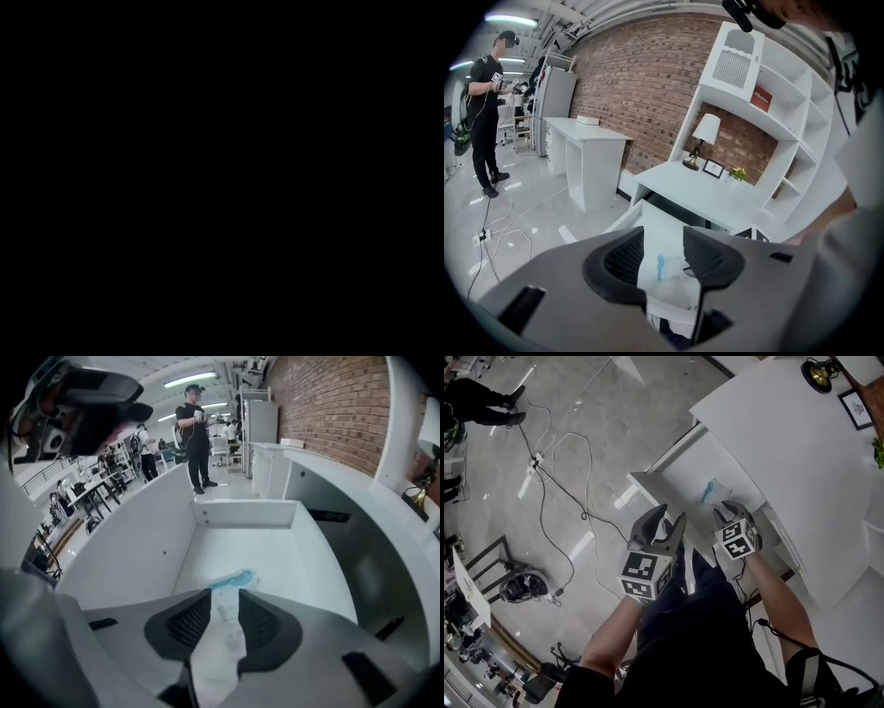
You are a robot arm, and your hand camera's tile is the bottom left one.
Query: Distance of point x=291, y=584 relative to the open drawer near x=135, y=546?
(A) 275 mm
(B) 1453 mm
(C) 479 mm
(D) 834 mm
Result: (A) 275 mm
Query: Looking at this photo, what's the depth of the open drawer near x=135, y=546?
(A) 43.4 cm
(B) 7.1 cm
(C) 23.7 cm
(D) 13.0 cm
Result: (D) 13.0 cm
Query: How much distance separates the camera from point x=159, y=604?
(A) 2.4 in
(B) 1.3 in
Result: (A) 2.4 in
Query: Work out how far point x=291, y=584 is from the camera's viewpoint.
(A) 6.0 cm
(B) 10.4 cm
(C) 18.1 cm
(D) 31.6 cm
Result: (C) 18.1 cm
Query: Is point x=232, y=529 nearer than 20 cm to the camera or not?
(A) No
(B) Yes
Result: (A) No
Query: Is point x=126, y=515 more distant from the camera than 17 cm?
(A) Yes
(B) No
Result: (B) No
